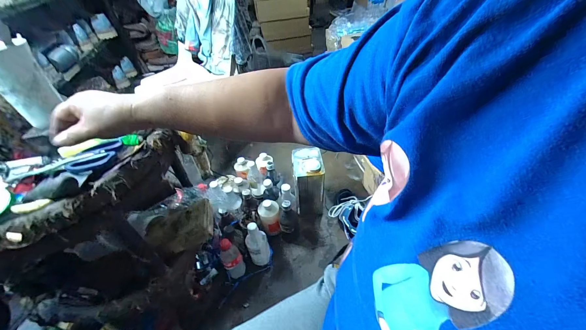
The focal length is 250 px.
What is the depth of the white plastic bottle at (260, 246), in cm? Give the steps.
Edge pixels: (250, 222), (264, 265)
Actual size ≈ 14.8 cm
Size in the image = √((264 − 250)² + (265 − 222)²) = 45 px
Depth = focal length × actual size ÷ size in the image = 250 × 14.8 ÷ 45 = 82.2 cm
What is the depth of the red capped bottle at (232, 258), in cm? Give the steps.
Edge pixels: (222, 238), (240, 277)
Actual size ≈ 13.5 cm
Size in the image = √((240 − 222)² + (277 − 238)²) = 43 px
Depth = focal length × actual size ÷ size in the image = 250 × 13.5 ÷ 43 = 78.5 cm
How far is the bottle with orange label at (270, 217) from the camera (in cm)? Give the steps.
Edge pixels: (267, 199), (270, 235)
Actual size ≈ 13.0 cm
Size in the image = √((270 − 267)² + (235 − 199)²) = 36 px
Depth = focal length × actual size ÷ size in the image = 250 × 13.0 ÷ 36 = 90.3 cm
